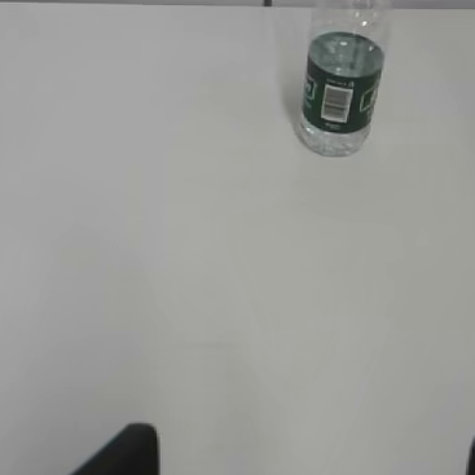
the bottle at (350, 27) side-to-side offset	25 millimeters right
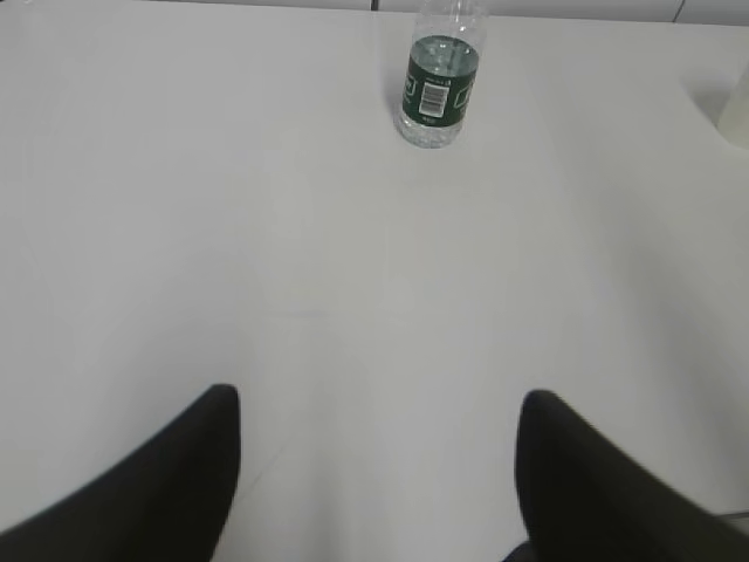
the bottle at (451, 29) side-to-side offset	55 millimeters right
